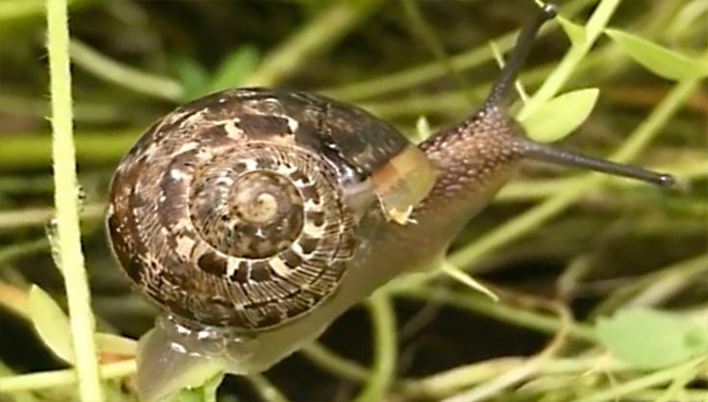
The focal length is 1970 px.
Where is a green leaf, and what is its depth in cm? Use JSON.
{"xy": [561, 115], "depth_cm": 19.0}
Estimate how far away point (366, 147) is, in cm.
19.9
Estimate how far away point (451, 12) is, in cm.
26.8
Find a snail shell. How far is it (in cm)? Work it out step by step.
Location: (254, 204)
Edges: (115, 253), (416, 149)
Apparent span = √((416 − 115)² + (253 − 149)²) = 318 px
True span ≈ 3.1 cm
Distance from the camera = focal length × true span / apparent span = 1970 × 3.1 / 318 = 19.2 cm
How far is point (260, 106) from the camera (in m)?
0.194
